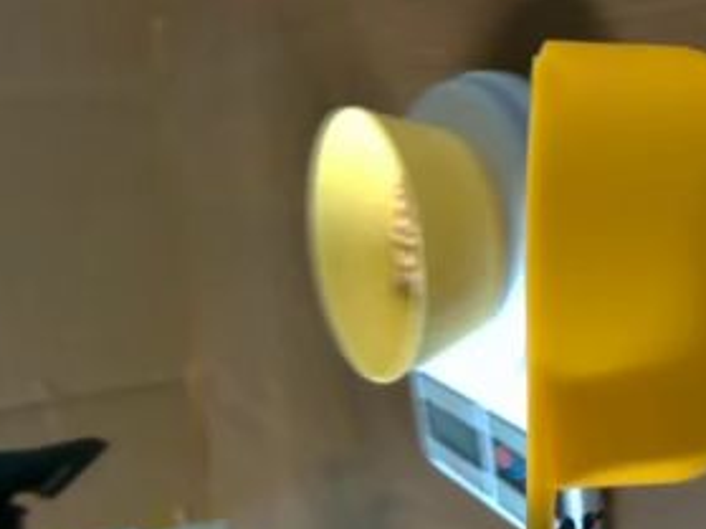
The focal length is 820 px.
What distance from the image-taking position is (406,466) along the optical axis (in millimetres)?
557

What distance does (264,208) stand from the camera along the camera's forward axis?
0.78 m

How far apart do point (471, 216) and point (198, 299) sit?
791 millimetres

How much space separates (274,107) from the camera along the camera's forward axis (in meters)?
0.72

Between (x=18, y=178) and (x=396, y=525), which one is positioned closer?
(x=396, y=525)

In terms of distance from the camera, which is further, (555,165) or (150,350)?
(150,350)

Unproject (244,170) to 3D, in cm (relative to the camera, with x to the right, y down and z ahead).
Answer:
(-9.8, -8.8, 82.6)

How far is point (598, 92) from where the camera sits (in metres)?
0.10

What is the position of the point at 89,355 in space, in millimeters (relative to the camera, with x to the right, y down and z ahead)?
(-324, 118, 1119)

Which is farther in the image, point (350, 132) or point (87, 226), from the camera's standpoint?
point (87, 226)

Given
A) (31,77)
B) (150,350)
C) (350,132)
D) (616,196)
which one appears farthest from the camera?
(150,350)

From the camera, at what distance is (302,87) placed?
0.65 metres

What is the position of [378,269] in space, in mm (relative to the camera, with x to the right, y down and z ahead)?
(14, 3, 415)

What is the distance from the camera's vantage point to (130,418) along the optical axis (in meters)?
1.15

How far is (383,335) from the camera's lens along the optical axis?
15.60 inches

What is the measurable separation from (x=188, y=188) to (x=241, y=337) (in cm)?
23.3

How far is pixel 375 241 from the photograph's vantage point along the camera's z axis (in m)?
0.41

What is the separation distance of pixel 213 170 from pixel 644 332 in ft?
2.82

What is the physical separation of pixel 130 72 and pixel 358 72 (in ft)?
2.00

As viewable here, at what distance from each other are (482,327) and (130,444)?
902mm

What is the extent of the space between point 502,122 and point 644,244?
0.25 meters

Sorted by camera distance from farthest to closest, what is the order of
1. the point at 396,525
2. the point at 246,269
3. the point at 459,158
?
the point at 246,269, the point at 396,525, the point at 459,158

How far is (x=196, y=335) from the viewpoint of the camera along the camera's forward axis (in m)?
1.12
